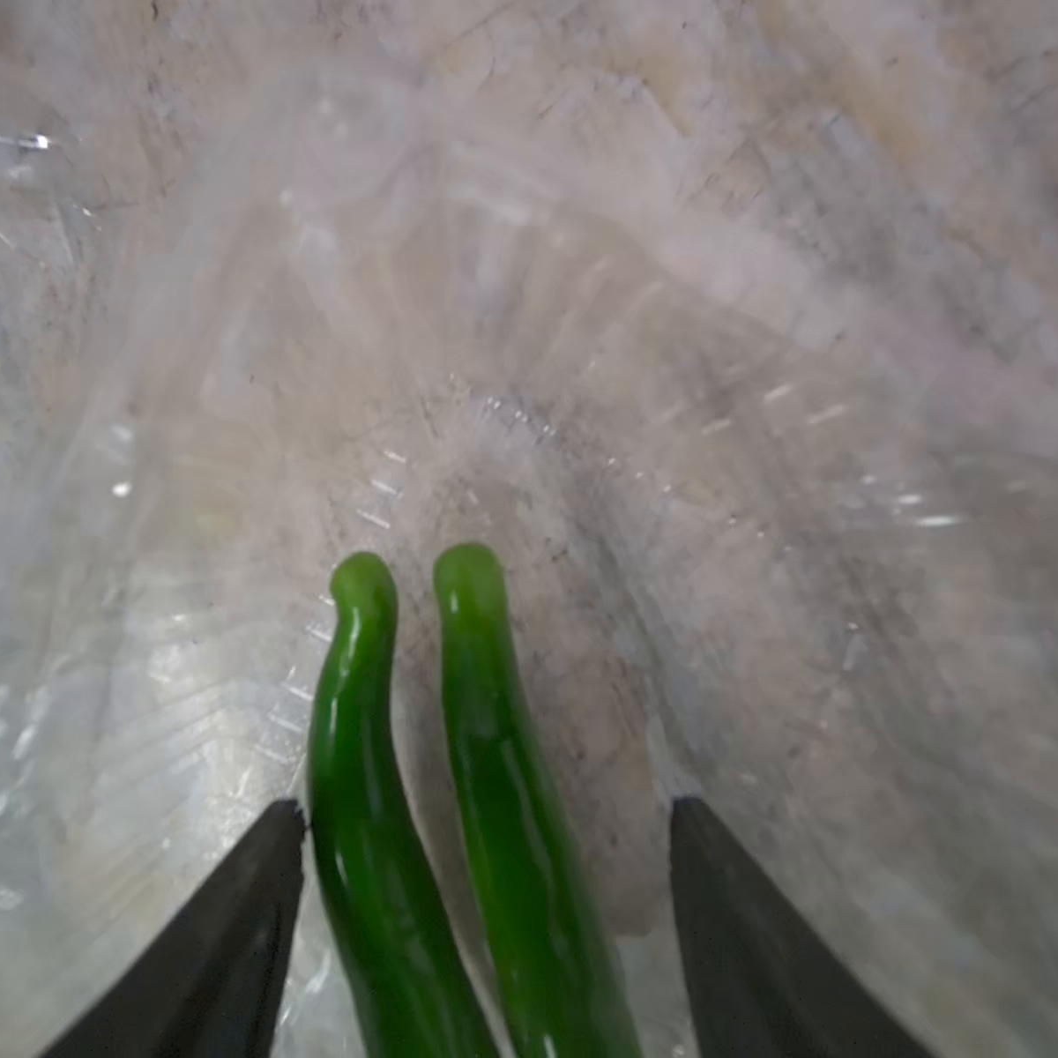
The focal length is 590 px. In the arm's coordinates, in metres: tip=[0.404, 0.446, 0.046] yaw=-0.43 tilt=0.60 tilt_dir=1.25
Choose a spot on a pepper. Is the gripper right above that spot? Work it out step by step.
Pepper: pixel (553, 957)
Spot straight below the gripper: (486, 843)
Gap right in the picture ≈ 0.011 m
Gap up in the picture ≈ -0.014 m
Picture right, in the arm's axes = (cos(yaw), sin(yaw)) = (cos(-0.43), sin(-0.43)) = (0.909, -0.417)
Picture up, in the arm's axes = (-sin(yaw), cos(yaw)) = (0.417, 0.909)
Move = gap right · picture right + gap up · picture up = 0.011 · (0.909, -0.417) + (-0.014) · (0.417, 0.909) = (0.004, -0.017) m
Goal = tip + move = (0.404, 0.446) + (0.004, -0.017) = (0.408, 0.429) m
Length of the move = √(0.004² + (-0.017)²) = 0.017 m
Lined up (within 0.02 m)? 0.017 < 0.02, so yes
